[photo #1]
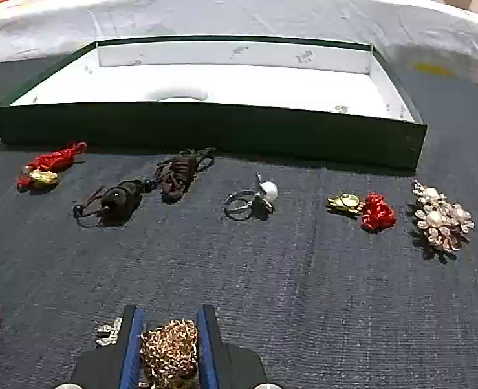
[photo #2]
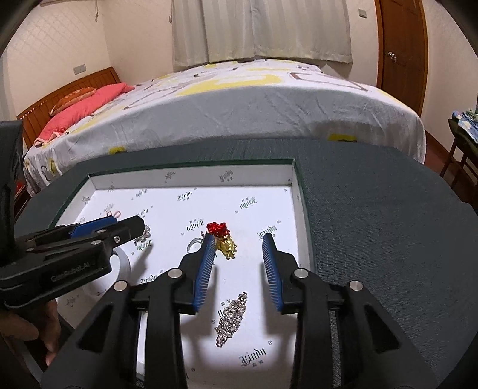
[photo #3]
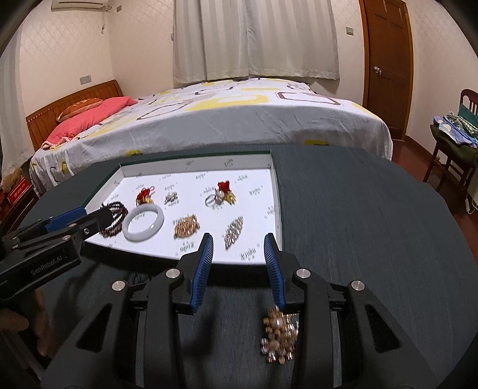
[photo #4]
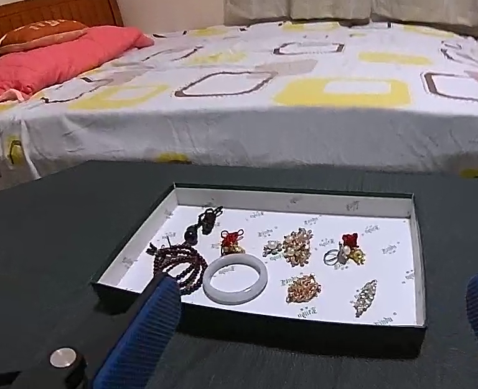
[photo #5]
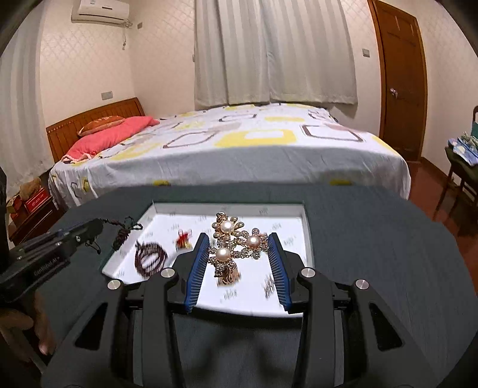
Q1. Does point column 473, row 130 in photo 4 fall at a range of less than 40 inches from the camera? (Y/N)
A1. Y

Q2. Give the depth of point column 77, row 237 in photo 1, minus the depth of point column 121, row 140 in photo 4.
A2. -24.2 inches

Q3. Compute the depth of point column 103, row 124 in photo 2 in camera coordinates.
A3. 16.6 inches

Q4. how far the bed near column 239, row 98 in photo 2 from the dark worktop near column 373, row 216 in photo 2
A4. 12.3 inches

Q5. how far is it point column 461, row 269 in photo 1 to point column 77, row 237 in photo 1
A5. 8.1 inches

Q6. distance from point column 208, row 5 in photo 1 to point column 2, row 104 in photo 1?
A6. 16.3 inches

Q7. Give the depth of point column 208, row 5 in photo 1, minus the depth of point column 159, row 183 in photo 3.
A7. 10.9 inches

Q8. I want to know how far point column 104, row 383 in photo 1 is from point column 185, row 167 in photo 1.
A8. 6.8 inches

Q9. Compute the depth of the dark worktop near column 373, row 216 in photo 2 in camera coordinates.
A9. 6.5 inches

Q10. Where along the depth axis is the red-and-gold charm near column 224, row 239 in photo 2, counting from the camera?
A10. 6.2 inches

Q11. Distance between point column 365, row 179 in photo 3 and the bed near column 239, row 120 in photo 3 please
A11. 13.5 inches

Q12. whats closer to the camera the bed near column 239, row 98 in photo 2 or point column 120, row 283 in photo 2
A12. Point column 120, row 283 in photo 2

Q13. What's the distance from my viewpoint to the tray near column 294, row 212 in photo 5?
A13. 13.1 inches

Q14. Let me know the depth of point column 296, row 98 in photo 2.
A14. 12.4 inches

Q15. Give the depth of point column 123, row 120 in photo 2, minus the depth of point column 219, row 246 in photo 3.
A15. 7.8 inches

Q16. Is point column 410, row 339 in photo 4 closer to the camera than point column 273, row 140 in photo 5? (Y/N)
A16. Y

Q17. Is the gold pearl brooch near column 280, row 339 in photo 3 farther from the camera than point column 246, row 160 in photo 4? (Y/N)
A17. N

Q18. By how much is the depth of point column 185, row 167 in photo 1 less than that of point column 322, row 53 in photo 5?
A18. 39.3 inches

